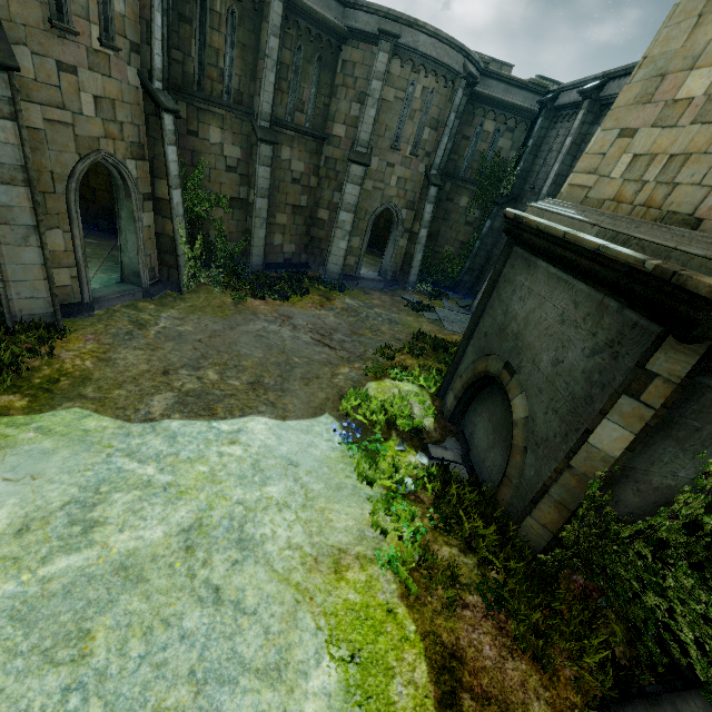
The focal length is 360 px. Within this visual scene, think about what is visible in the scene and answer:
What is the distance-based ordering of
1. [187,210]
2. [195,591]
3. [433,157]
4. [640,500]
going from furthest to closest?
[433,157], [187,210], [640,500], [195,591]

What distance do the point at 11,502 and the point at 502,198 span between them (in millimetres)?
21080

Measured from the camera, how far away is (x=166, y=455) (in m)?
6.04

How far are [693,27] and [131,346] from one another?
1214cm

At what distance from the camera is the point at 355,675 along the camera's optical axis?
4055 mm

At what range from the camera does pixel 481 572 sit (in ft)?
18.2

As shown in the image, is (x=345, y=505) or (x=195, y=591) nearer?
(x=195, y=591)

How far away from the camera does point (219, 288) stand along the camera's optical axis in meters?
13.2

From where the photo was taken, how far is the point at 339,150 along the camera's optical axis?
1583 cm

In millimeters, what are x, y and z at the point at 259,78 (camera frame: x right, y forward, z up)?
(-3379, 12500, 9746)

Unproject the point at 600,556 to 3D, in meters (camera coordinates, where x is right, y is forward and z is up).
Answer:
(3.79, 5.52, -3.11)

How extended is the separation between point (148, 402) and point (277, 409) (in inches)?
104

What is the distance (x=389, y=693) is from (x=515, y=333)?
19.4ft

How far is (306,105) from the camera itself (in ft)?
47.5

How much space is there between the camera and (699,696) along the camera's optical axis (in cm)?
409

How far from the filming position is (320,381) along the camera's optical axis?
9.43 m

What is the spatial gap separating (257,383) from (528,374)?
607 cm

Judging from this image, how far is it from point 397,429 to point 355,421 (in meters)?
1.07

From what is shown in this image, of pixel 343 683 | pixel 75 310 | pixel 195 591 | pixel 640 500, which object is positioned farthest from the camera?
pixel 75 310

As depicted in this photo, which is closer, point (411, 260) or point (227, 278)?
point (227, 278)

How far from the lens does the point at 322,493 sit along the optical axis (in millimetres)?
6137

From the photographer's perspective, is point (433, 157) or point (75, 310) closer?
point (75, 310)

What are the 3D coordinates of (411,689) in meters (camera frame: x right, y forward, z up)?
(0.63, 4.08, -3.82)
